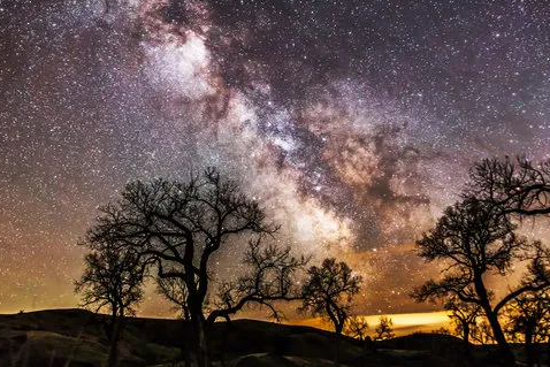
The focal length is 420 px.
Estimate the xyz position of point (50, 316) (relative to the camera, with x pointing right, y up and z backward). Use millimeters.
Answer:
(-33695, -20159, -64995)

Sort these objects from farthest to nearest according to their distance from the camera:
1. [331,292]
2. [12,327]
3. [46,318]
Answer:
[46,318] → [12,327] → [331,292]

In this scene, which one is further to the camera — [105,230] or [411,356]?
[411,356]

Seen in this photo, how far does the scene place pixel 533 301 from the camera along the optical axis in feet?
37.0

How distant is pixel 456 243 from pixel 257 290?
443 inches

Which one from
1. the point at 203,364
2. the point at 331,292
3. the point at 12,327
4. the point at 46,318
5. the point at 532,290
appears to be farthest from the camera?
the point at 46,318

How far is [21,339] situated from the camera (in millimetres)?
37263

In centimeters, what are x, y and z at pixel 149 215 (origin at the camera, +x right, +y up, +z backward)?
(-621, -162, -2129)

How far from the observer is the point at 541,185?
1199 centimetres

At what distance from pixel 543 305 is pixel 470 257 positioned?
1041 centimetres

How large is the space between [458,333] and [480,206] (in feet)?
60.4

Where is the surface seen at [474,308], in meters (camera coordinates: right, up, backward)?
(10.35, -6.51, -21.00)

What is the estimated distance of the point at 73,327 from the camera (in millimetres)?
64678

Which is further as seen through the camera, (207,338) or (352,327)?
(352,327)

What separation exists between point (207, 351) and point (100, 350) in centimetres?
2969

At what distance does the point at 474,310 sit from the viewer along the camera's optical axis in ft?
67.9

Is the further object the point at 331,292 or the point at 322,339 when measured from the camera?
the point at 322,339

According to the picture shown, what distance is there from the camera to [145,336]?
75.4 m

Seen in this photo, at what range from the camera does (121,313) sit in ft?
110

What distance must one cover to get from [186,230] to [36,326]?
150ft

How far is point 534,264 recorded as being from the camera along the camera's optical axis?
11.4 metres

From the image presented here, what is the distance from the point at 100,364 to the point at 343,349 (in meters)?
41.3

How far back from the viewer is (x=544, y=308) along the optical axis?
11583mm
